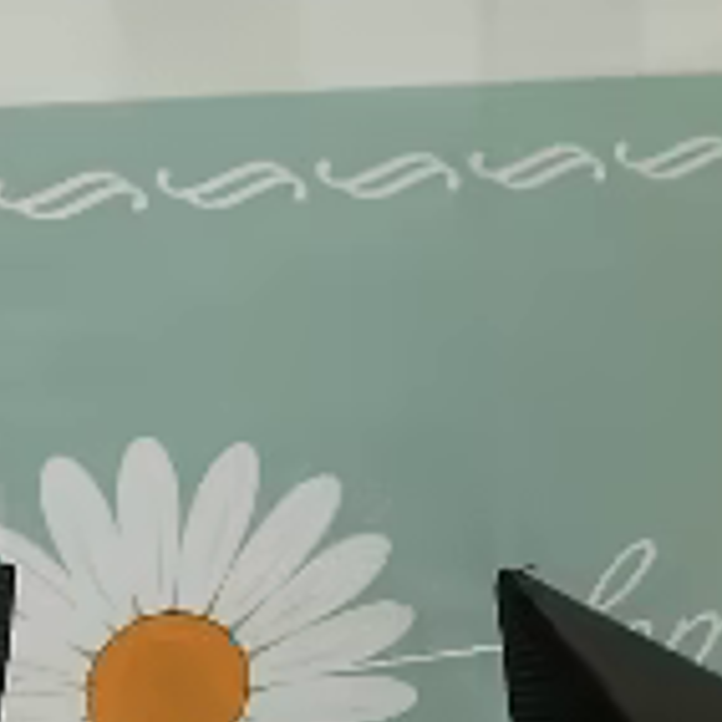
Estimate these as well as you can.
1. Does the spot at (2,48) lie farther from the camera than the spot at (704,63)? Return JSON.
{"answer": false}
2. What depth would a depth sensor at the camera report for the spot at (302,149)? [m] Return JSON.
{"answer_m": 0.264}
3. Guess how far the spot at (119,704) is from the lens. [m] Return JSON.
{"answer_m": 0.274}
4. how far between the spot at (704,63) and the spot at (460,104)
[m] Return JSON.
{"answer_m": 0.059}
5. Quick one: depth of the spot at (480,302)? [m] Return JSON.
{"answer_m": 0.282}
